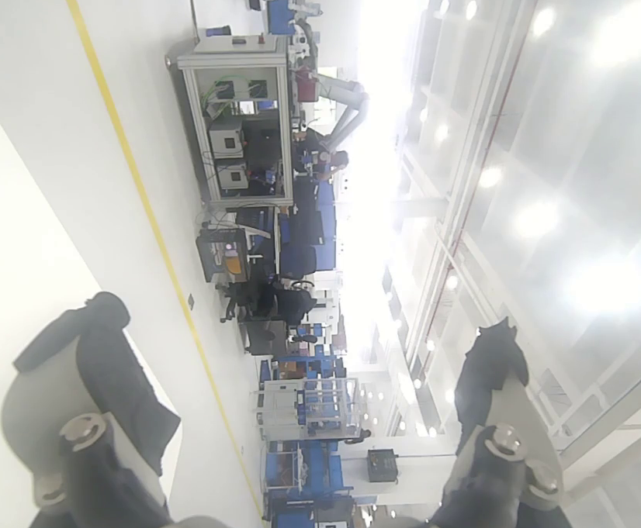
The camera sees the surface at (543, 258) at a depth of 505 cm.
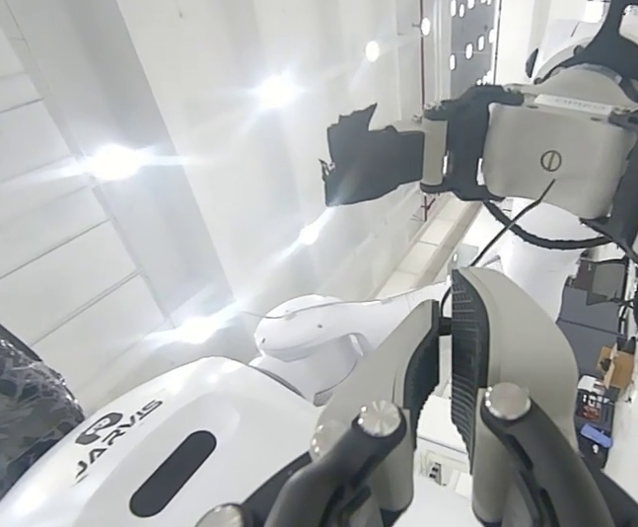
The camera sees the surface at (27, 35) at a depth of 406 cm.
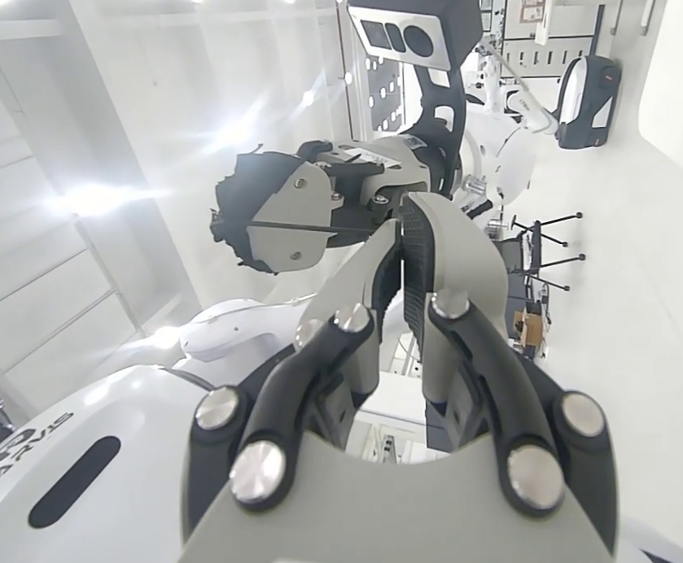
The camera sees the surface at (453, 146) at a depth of 23 cm.
